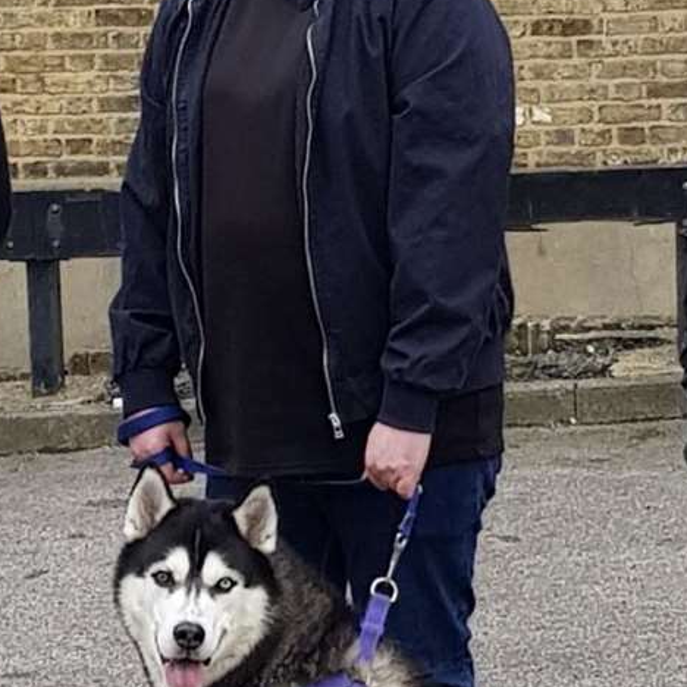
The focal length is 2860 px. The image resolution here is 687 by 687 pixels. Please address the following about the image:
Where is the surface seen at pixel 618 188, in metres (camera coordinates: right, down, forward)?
(1.21, -0.68, 12.52)

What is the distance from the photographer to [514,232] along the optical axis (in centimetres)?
1330

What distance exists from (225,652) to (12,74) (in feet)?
30.7

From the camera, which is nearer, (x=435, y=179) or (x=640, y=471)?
(x=435, y=179)

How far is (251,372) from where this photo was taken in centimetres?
511

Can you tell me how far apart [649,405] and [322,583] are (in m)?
7.39

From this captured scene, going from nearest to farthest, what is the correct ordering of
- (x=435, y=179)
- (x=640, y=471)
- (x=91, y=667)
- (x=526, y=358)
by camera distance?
(x=435, y=179)
(x=91, y=667)
(x=640, y=471)
(x=526, y=358)

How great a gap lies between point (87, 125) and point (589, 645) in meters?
6.18

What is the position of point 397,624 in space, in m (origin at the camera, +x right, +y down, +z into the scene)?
(0.10, 0.50, 5.10)

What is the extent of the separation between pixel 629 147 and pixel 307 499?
8.74m

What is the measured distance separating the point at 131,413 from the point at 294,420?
358mm

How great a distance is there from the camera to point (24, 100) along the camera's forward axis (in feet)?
45.5

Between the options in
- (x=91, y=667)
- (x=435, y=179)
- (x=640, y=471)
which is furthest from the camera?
(x=640, y=471)

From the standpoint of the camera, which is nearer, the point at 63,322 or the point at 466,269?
the point at 466,269

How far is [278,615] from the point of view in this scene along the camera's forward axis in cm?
485

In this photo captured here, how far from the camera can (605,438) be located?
11.9 meters

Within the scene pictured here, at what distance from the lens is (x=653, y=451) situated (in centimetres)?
1157

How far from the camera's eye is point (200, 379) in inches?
206

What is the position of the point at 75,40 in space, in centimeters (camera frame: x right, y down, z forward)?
(-129, -146, 1379)

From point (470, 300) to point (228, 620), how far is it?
698 millimetres

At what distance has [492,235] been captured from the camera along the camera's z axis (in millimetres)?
4987

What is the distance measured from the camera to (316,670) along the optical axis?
15.9ft
